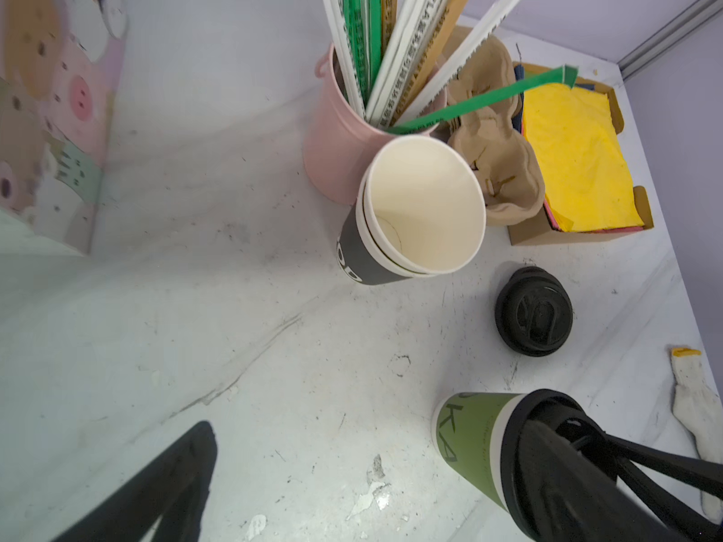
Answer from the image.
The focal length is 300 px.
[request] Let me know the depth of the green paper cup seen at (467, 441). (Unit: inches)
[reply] The green paper cup seen at (467, 441) sits about 9.4 inches away.
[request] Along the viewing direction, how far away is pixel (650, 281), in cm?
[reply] Roughly 46.8 centimetres.
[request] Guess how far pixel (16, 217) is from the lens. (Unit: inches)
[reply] It's about 6.6 inches away.
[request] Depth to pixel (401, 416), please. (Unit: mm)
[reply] The camera is 290 millimetres from pixel (401, 416).
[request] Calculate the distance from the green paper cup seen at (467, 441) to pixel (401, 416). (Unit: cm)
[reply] The distance is about 6.9 centimetres.
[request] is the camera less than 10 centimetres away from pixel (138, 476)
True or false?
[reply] True
